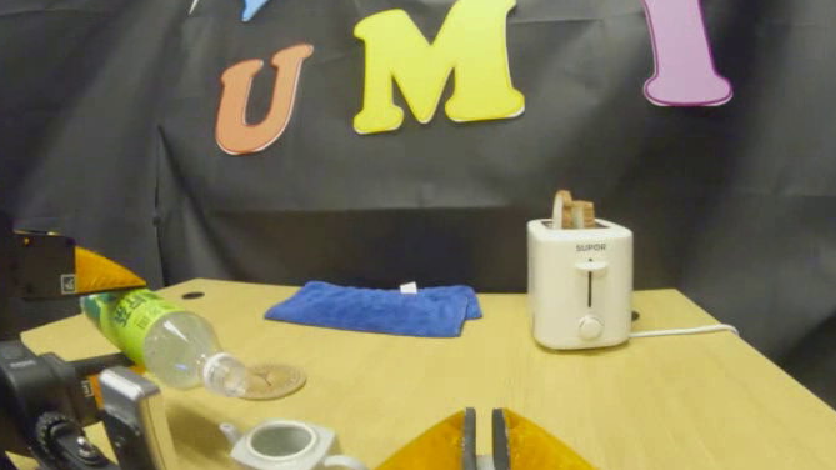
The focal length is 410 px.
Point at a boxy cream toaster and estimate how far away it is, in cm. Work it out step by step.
Position in the image: (581, 256)
Edges: (527, 284), (631, 284)
Apparent span = 631 − 527 = 104 px
Real span ≈ 13.0 cm
Distance = focal length × real span ÷ apparent span = 410 × 13.0 ÷ 104 = 51.2 cm
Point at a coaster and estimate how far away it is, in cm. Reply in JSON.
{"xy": [276, 381], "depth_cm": 40.9}
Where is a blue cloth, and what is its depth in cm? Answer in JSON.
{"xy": [426, 313], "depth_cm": 66.1}
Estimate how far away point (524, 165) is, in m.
0.720
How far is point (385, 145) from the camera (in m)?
0.800
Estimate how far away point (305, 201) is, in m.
0.875
